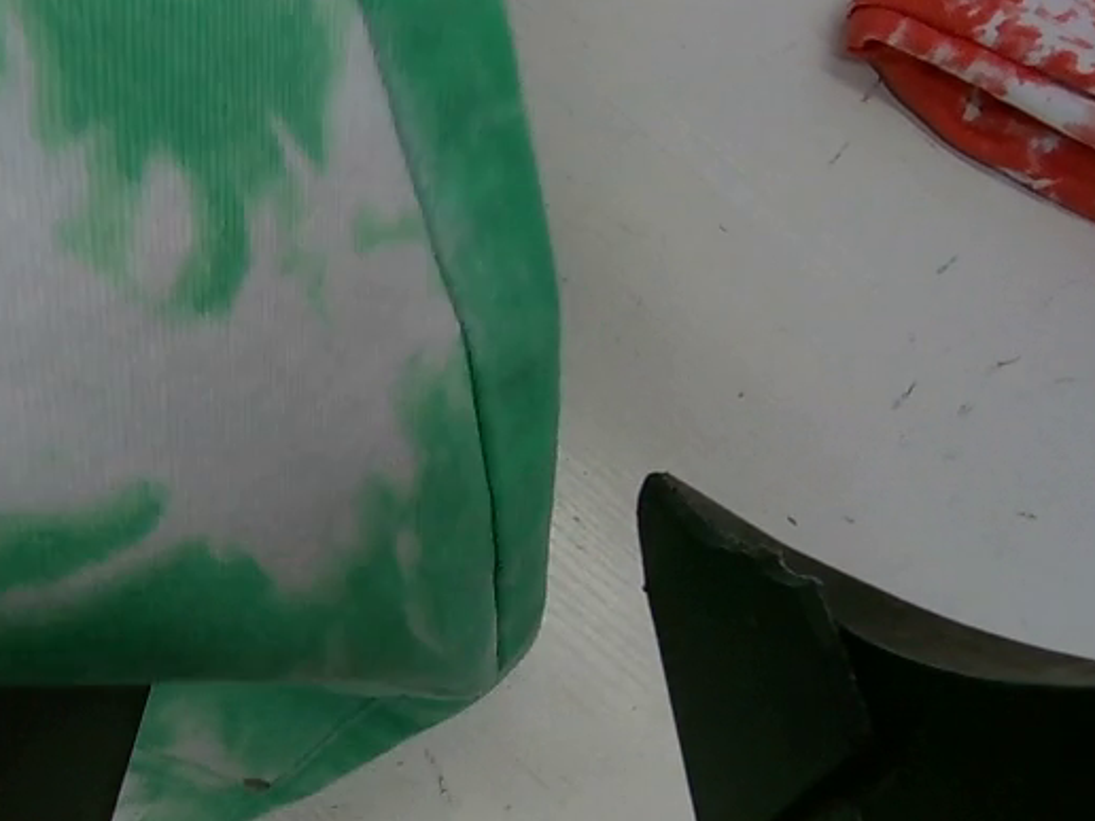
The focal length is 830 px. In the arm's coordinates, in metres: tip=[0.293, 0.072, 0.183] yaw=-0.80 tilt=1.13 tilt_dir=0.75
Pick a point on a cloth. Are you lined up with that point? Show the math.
Cloth: pixel (992, 15)
Going straight down, the gripper lands at: (417, 551)
Error right in the picture ≈ 0.216 m
Error up in the picture ≈ 0.198 m
Picture right, in the arm's axes = (cos(yaw), sin(yaw)) = (cos(-0.80), sin(-0.80)) = (0.697, -0.717)
Picture up, in the arm's axes = (-sin(yaw), cos(yaw)) = (0.717, 0.697)
Move = error right × picture right + error up × picture up = 0.216 × (0.697, -0.717) + 0.198 × (0.717, 0.697) = (0.293, -0.017) m
Target = tip + move = (0.293, 0.072) + (0.293, -0.017) = (0.586, 0.055) m
Distance to move = √(0.293² + (-0.017)²) = 0.293 m
Lined up (within 0.02 m)? 0.293 ≥ 0.02, so no
